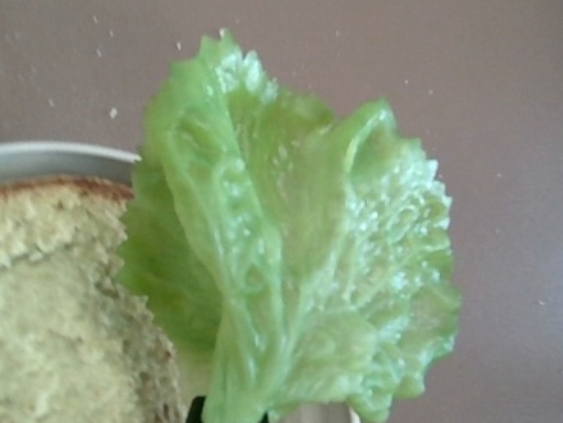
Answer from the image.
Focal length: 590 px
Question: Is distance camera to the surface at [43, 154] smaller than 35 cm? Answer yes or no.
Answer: Yes.

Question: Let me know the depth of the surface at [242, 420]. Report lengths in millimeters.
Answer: About 127 mm.

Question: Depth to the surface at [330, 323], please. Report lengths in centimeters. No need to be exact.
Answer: 14 cm.

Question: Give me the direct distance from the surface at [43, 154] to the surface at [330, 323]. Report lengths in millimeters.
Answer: My estimate is 115 mm.

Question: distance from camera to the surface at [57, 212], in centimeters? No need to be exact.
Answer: That's 19 cm.

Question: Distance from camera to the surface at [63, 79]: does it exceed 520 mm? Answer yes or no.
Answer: No.

